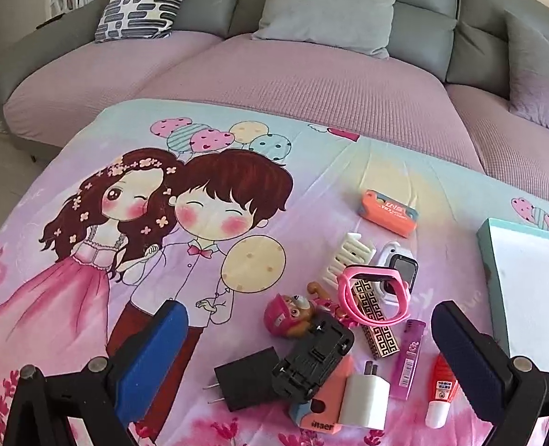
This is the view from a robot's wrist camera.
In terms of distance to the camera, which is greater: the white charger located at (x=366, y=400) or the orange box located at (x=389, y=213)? the orange box
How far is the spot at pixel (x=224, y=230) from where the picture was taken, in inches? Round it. 12 inches
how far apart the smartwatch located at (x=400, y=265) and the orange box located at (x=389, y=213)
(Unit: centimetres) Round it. 8 centimetres
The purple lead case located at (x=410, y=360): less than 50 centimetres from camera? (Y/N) Y
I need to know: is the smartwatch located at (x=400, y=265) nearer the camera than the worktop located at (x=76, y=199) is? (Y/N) Y
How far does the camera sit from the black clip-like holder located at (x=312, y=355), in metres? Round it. 0.19 metres
